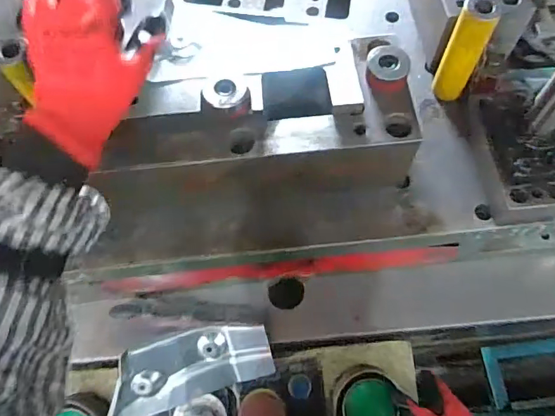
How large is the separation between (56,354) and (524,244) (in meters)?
0.571

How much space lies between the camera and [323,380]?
0.632 m

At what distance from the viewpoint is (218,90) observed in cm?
44.4

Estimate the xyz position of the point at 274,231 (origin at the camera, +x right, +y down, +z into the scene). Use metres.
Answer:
(-0.003, 0.027, 0.550)

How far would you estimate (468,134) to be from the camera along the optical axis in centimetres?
56.0

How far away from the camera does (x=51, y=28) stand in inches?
13.37

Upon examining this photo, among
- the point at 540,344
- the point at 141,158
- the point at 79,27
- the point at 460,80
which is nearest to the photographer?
the point at 79,27

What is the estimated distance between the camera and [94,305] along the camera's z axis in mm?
607

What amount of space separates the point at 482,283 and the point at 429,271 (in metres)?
0.079

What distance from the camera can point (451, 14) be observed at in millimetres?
520

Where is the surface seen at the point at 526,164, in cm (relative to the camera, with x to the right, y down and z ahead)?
(25.8, -4.5, 47.4)

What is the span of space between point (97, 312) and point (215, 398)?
0.185m

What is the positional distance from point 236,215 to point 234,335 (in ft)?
0.534

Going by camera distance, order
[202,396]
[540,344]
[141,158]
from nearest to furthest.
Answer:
[141,158], [202,396], [540,344]

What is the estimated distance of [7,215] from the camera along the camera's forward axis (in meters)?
0.317

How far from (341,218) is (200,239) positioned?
165 millimetres

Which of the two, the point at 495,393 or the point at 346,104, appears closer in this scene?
the point at 346,104

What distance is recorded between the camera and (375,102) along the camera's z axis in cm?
47.3

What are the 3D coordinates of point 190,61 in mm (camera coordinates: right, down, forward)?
(-89, -151, 471)

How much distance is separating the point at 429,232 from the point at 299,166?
16.7 centimetres

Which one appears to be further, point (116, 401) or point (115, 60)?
point (116, 401)

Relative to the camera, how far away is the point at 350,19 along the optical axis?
0.647m
